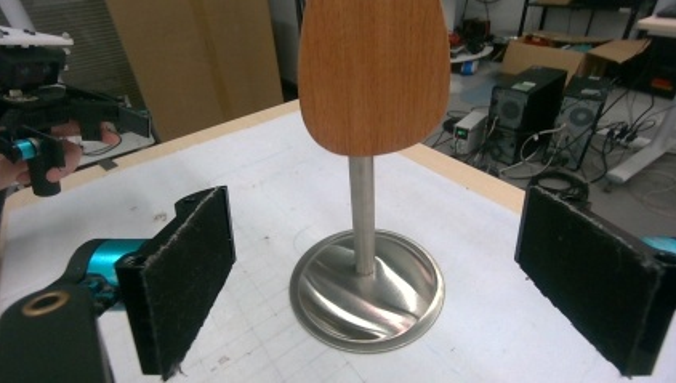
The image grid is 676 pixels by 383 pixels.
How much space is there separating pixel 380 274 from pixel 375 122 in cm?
17.8

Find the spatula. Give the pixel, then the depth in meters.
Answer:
[372,71], 0.191 meters

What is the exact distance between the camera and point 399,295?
1.033ft

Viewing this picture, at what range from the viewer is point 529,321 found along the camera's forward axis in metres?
0.29

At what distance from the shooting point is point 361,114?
204 millimetres

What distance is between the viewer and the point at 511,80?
156.8cm

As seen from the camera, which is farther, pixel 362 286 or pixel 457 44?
pixel 457 44

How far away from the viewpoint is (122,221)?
1.480ft

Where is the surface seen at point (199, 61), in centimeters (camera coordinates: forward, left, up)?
(181.8, 72.8, 68.2)

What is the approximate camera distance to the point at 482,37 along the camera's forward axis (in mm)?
2882

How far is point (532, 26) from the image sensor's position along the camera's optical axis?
2822mm

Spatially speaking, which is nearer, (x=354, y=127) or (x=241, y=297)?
(x=354, y=127)

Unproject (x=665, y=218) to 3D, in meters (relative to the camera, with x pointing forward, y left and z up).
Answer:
(1.277, -1.207, -0.101)

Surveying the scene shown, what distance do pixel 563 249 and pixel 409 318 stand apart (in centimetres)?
23.8

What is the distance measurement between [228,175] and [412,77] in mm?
396

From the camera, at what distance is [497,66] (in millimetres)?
2839

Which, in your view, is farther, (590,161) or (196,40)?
(196,40)

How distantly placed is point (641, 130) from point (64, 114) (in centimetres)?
230.7
